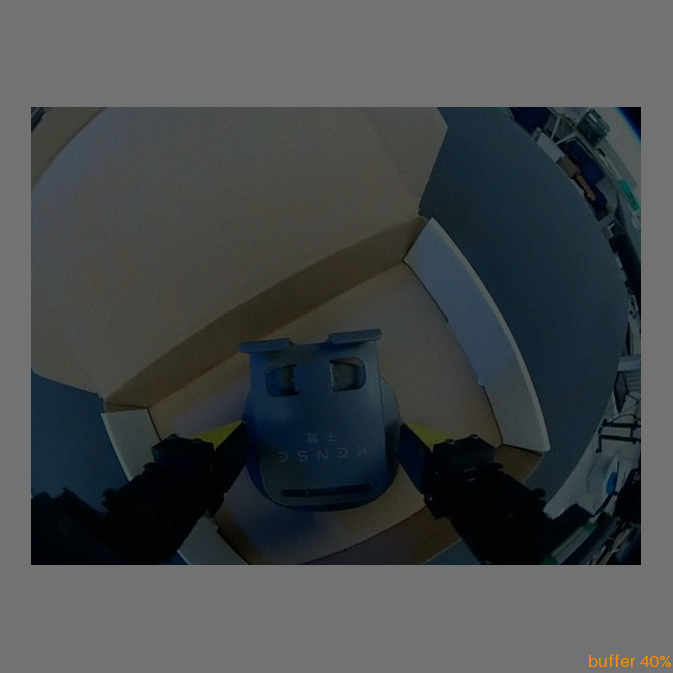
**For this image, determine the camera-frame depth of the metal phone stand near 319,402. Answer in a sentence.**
It's 96 millimetres away.

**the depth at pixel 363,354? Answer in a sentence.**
I'd say 100 millimetres.

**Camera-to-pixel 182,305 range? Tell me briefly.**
77 millimetres from the camera.

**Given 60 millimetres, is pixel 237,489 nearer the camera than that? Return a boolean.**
false

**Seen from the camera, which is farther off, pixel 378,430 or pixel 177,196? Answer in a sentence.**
Pixel 378,430 is deeper.

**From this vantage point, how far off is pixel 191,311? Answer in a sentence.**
The depth is 80 millimetres.

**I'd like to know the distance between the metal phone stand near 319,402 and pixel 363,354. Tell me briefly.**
Around 27 millimetres.

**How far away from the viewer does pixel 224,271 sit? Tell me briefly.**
79 millimetres, roughly.

